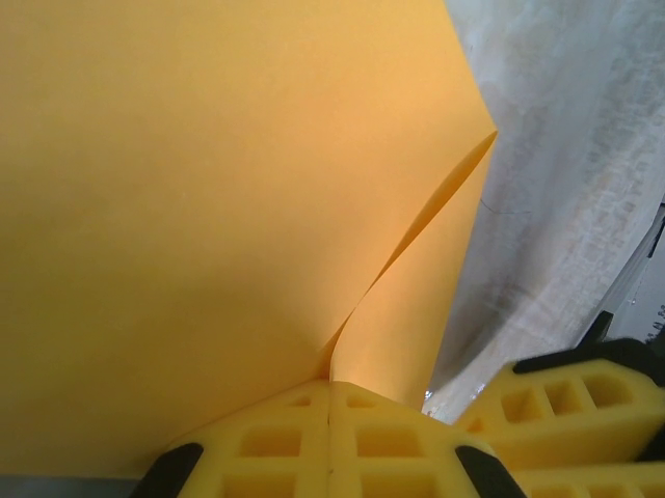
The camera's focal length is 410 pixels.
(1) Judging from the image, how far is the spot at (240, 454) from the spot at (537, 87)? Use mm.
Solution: Approx. 120 millimeters
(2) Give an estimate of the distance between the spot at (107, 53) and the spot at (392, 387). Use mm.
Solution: Approx. 106 millimeters
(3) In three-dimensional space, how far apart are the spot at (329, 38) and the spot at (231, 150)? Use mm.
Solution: Approx. 23 millimeters
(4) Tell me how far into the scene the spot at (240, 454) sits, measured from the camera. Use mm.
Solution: Approx. 64 millimeters
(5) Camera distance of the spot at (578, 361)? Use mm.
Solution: Approx. 108 millimeters
